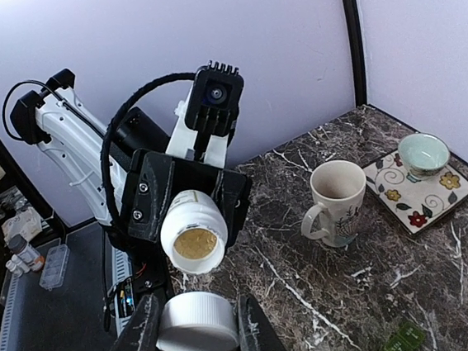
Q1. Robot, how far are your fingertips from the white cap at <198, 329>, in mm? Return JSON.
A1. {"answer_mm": 19}

